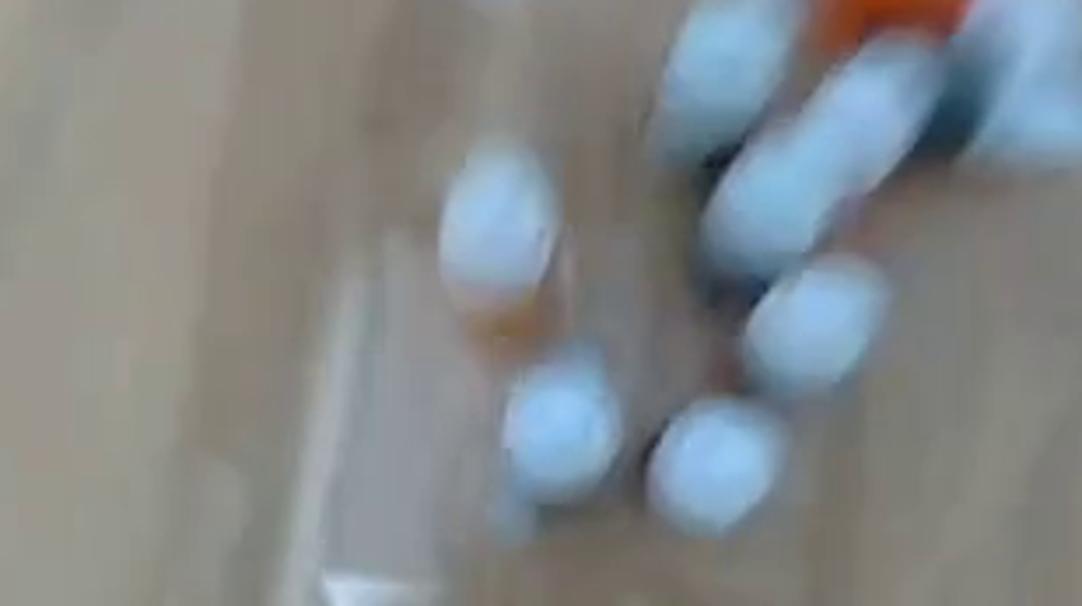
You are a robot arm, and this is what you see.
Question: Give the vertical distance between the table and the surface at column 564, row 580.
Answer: Its height is 0.0 cm.

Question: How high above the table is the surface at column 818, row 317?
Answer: It's 4.0 cm up.

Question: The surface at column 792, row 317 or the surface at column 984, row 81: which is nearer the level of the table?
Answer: The surface at column 984, row 81 is lower.

